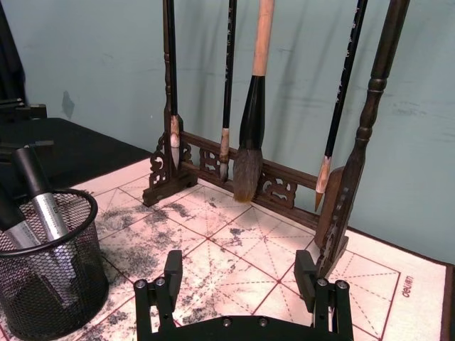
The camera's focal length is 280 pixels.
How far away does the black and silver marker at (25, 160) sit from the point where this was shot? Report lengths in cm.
23.0 cm

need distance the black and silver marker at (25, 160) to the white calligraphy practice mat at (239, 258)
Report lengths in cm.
22.9 cm

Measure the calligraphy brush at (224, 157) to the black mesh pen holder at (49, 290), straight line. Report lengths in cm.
20.9 cm

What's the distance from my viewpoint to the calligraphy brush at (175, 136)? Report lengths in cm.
37.0 cm

